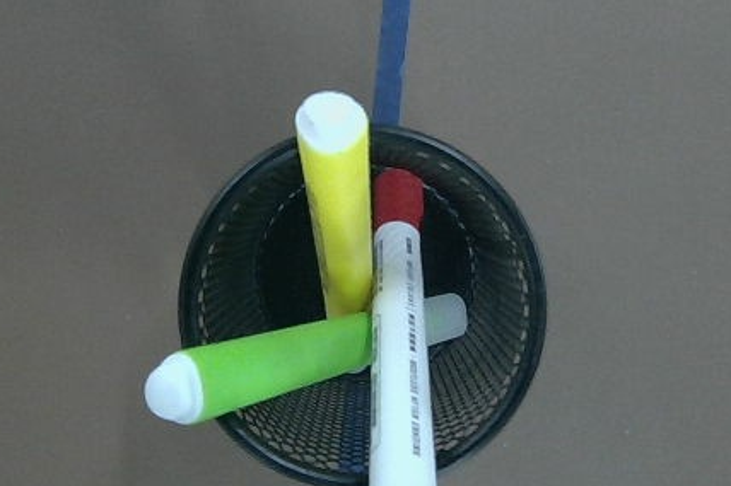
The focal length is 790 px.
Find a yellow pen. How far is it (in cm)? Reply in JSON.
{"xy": [332, 121], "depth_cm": 17.2}
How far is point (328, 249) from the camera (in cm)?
20.8
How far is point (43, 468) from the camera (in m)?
0.292
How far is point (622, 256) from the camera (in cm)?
29.2
